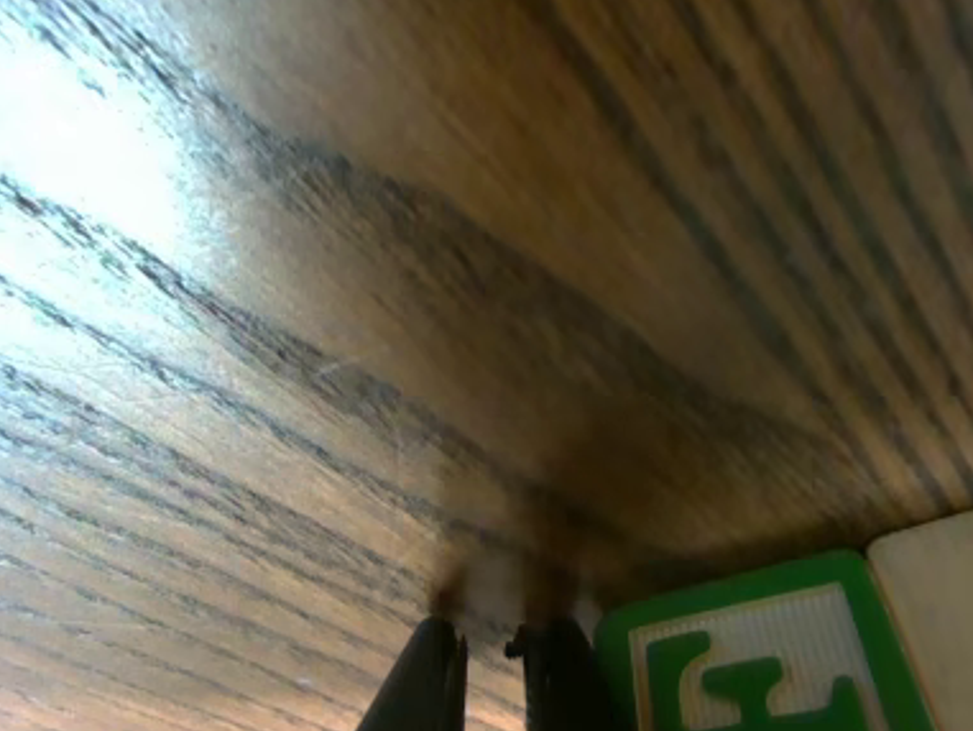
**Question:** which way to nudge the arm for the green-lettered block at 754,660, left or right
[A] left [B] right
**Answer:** [B] right

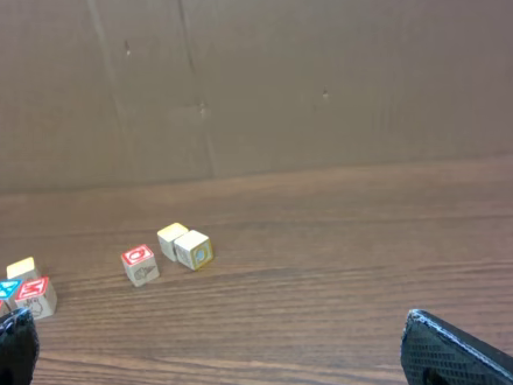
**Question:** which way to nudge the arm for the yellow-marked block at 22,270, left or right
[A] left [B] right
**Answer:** [A] left

